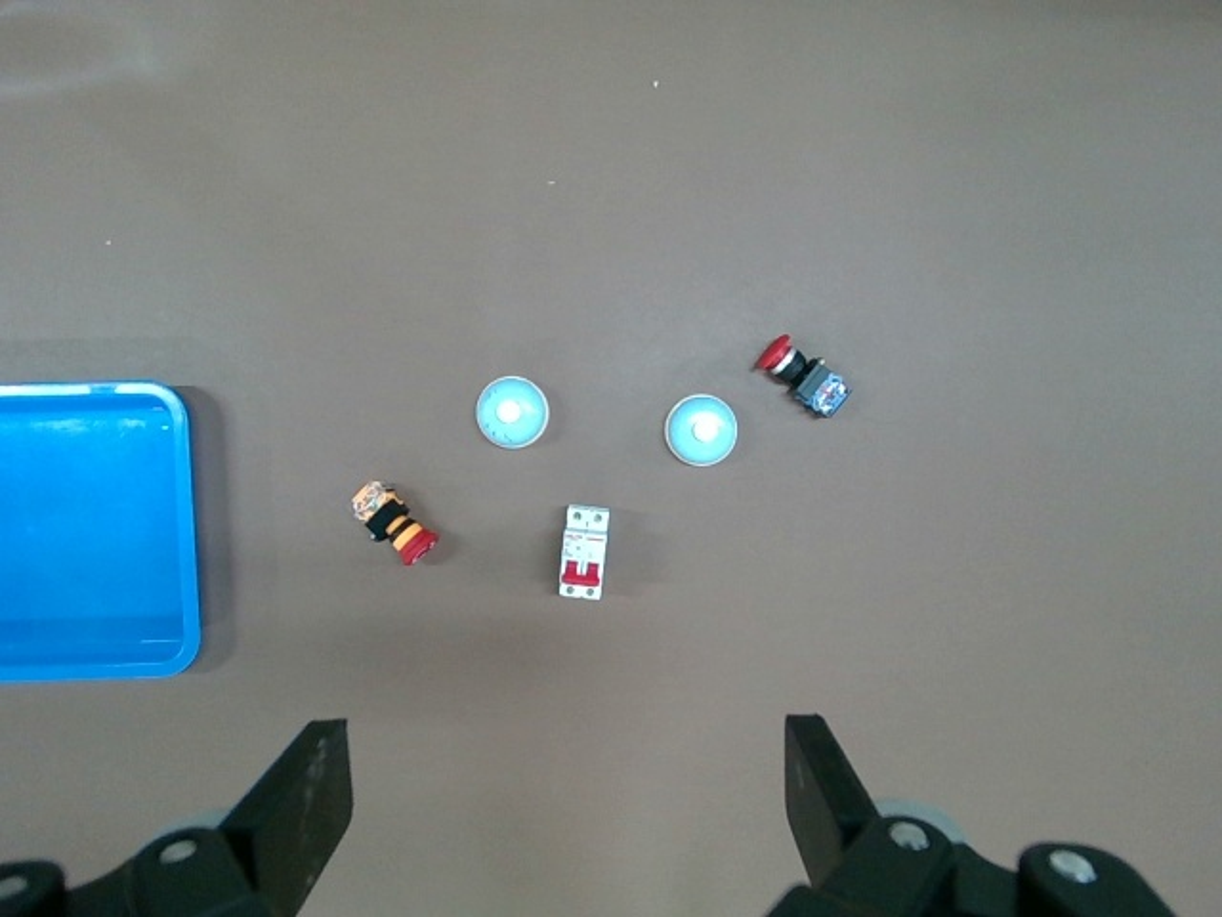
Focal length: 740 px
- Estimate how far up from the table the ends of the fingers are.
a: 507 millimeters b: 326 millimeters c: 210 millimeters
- a
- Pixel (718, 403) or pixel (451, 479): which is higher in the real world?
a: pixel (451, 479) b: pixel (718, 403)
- b
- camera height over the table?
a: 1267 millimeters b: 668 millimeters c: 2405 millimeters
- b
